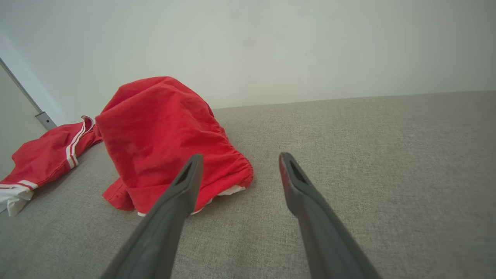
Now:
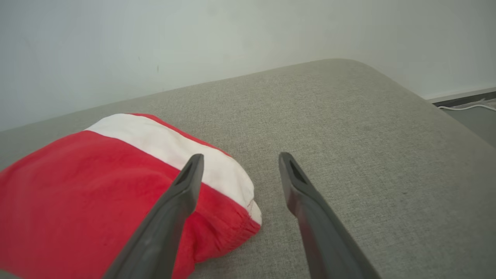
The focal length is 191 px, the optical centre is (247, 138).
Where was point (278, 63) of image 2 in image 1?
[436, 87]
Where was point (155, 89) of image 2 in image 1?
[291, 99]
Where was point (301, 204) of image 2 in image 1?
on the gripper
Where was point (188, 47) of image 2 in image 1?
[339, 62]
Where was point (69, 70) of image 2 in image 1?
[226, 73]
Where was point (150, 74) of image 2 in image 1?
[292, 84]
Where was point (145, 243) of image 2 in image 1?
on the gripper
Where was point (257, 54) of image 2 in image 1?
[413, 74]
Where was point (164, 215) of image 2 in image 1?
on the gripper
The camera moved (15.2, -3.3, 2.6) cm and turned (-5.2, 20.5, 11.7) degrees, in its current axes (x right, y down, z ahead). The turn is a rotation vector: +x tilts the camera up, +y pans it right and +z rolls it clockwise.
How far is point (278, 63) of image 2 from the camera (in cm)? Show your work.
In image 1: (436, 87)
Lens distortion: too large to triangulate
Depth by eye ≈ 51.3 cm
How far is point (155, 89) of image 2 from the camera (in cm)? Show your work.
In image 1: (291, 99)
Lens distortion: small
With the camera's turn undone = (291, 99) rotated by (5.2, -20.5, -11.7) degrees = (212, 80)
Disparity in x = 212 − 155 = 57 px
Pixels from centre = 212 − 247 = -35 px
Depth = (focal length × move right − pixels from centre × move ahead) / disparity = (191 × 15.2 − (-35) × 2.6) / 57 = (2903.2 − (-91)) / 57 = 2994.2 / 57 = 52.5 cm
